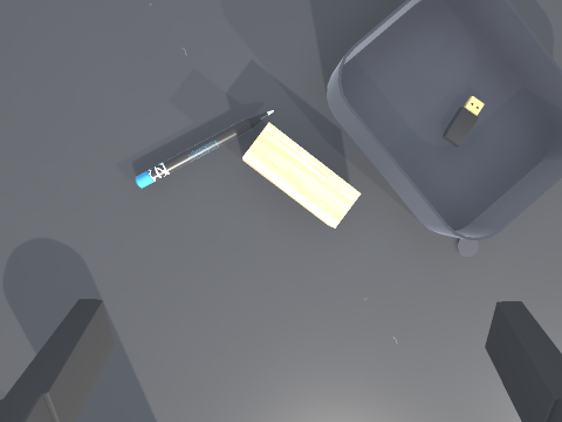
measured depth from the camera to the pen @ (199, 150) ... 13.5 inches
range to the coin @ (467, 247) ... 14.5 inches
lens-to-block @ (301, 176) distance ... 12.9 inches
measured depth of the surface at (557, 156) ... 13.8 inches
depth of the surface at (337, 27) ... 14.0 inches
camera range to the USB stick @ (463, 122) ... 13.9 inches
